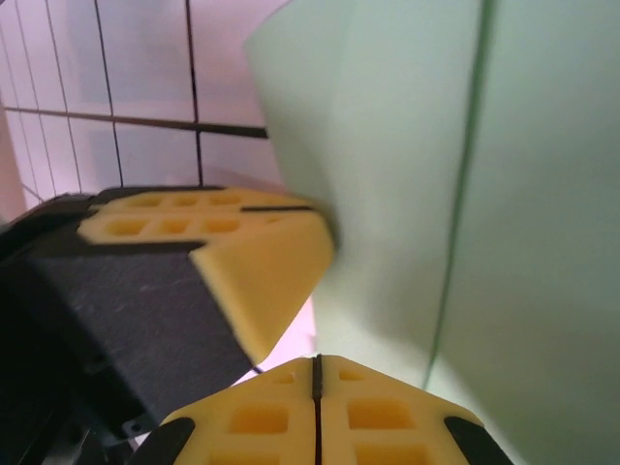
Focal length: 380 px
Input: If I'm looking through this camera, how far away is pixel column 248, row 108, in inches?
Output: 5.2 inches.
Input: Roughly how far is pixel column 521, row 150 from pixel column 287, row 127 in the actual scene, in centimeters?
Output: 6.9 centimeters.
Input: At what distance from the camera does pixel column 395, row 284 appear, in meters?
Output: 0.103 meters.
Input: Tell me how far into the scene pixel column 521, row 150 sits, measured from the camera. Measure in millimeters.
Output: 74 millimeters.
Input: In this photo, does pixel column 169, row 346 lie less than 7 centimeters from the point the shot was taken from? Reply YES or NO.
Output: NO.
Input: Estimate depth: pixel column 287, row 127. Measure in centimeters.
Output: 12.0 centimeters.
